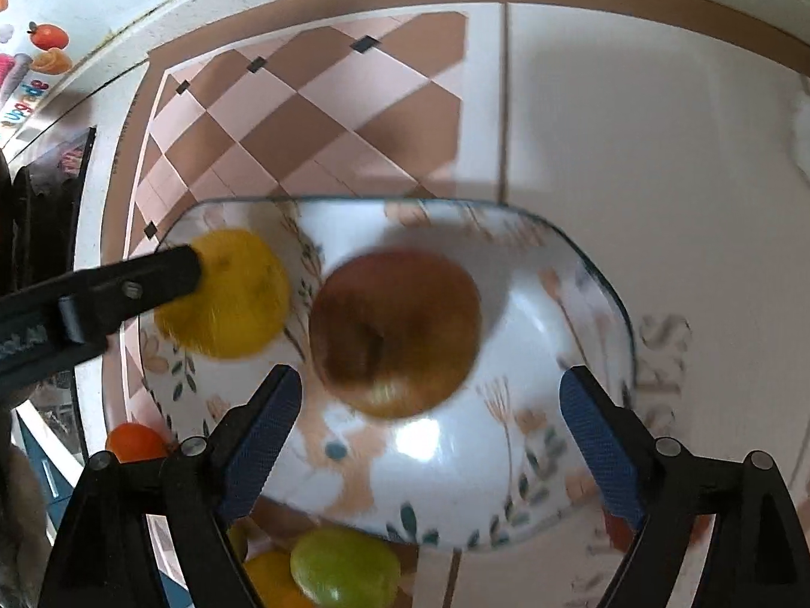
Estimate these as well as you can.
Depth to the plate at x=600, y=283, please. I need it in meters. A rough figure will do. approx. 0.13m
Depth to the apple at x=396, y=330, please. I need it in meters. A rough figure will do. approx. 0.11m
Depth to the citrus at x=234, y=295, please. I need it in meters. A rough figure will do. approx. 0.13m
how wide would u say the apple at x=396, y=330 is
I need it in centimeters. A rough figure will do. approx. 6cm
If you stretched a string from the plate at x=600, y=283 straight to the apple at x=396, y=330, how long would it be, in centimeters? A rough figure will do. approx. 8cm
